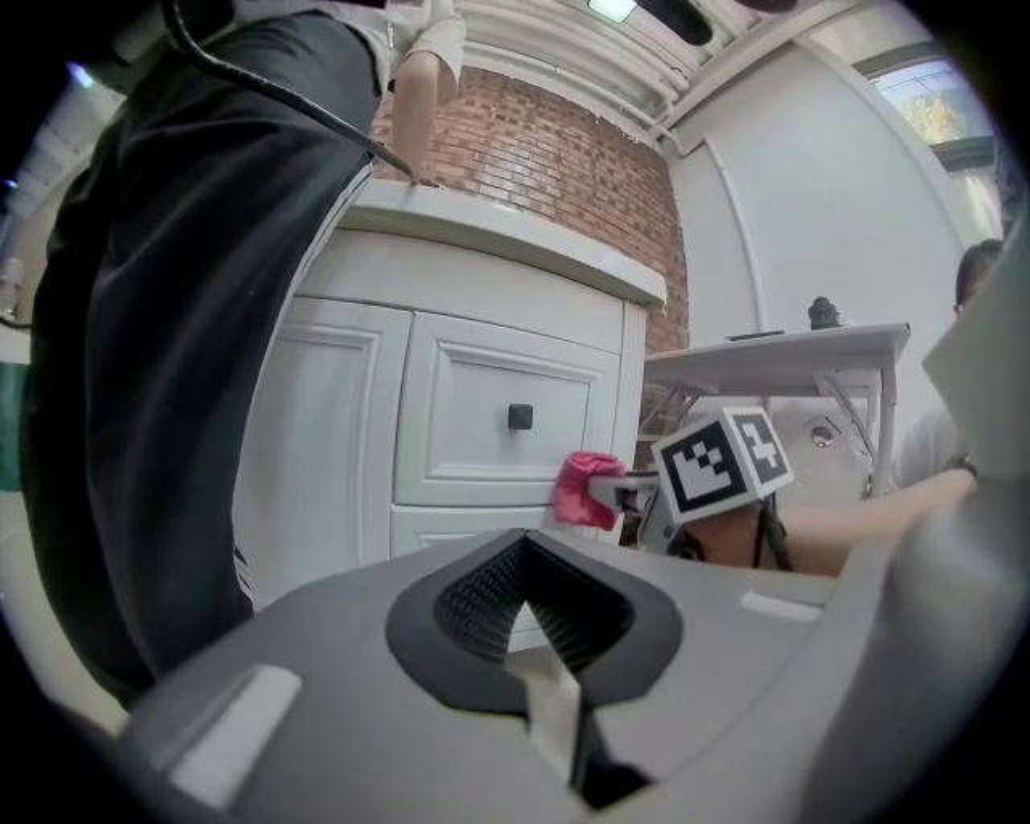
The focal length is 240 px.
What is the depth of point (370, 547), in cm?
24.4
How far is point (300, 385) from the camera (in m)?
0.219
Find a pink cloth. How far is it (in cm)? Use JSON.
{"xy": [573, 504], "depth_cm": 28.4}
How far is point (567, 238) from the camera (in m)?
0.273
